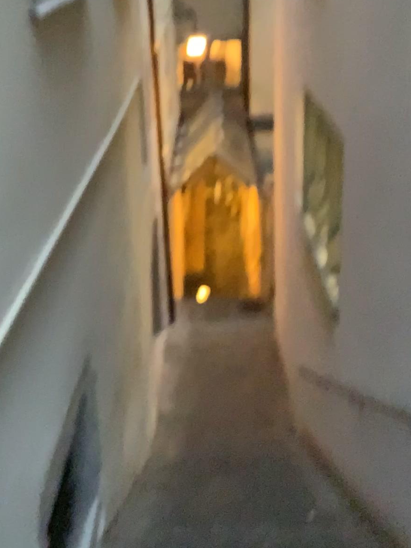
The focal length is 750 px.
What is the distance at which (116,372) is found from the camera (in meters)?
4.84

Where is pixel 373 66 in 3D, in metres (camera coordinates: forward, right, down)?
(4.03, 0.91, -1.13)

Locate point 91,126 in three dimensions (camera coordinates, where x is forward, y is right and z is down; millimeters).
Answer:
(4207, -650, -843)

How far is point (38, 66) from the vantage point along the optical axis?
10.3 feet

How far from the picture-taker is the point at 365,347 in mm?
4455

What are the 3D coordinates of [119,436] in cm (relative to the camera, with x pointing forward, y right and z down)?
(504, -58, 108)

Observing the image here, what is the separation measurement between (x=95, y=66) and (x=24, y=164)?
1.75 metres

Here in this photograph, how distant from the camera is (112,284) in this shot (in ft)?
15.6

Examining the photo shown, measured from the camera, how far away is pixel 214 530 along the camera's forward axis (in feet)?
15.0

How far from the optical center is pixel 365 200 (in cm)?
438

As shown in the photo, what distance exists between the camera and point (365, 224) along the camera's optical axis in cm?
439

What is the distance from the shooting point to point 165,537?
4.44 metres

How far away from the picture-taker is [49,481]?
3292 mm
